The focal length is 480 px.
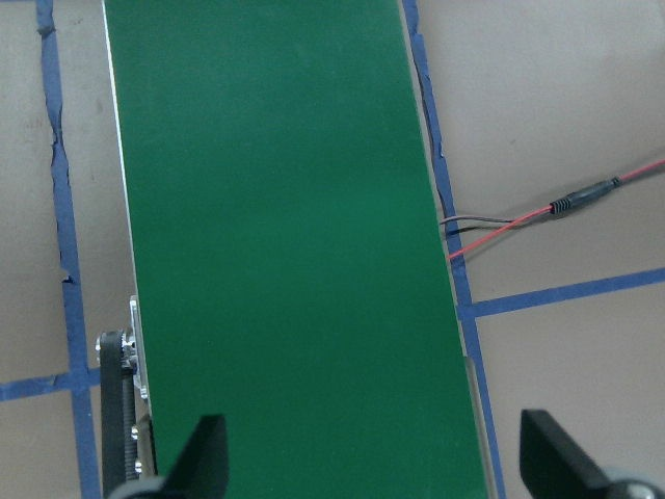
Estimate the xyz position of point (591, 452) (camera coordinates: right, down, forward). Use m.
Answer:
(0.172, 0.138, 0.324)

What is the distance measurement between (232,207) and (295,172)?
0.119 ft

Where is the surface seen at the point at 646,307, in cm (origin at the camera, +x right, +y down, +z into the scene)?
(22.3, 4.2, 34.5)

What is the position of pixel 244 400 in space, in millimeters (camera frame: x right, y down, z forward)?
(-43, 71, 224)

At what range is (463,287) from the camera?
324mm

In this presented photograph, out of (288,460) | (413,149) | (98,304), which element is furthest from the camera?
(98,304)

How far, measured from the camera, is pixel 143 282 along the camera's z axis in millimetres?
223

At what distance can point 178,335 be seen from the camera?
0.22 meters

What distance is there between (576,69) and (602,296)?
170mm

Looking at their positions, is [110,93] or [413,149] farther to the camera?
[110,93]

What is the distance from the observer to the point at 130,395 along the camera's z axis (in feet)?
0.80

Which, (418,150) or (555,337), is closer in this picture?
(418,150)

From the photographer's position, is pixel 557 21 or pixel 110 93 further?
pixel 557 21

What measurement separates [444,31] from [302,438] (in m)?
0.29

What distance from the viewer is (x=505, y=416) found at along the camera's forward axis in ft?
1.04

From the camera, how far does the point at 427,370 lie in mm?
239

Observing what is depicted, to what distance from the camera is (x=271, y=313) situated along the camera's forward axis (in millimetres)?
232

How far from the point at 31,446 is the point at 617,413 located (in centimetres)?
37.1

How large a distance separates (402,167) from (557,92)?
18.1 centimetres

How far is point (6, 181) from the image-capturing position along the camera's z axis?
0.28 metres

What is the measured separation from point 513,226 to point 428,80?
118 mm

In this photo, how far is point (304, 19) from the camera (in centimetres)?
25.3

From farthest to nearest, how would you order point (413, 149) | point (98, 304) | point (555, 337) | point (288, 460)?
point (555, 337)
point (98, 304)
point (413, 149)
point (288, 460)
